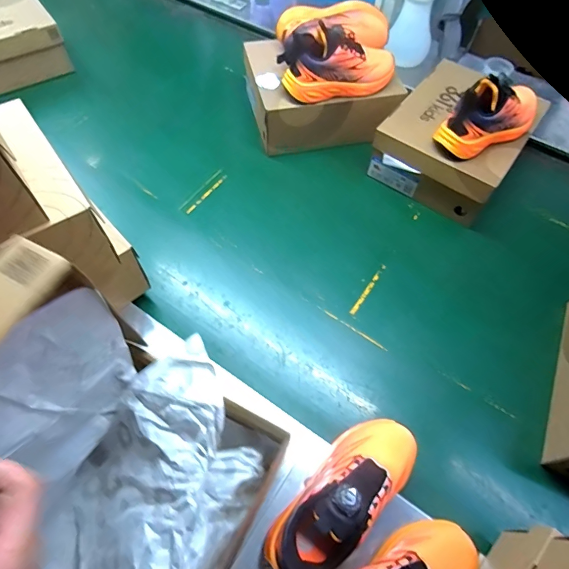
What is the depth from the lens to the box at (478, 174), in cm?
81.3
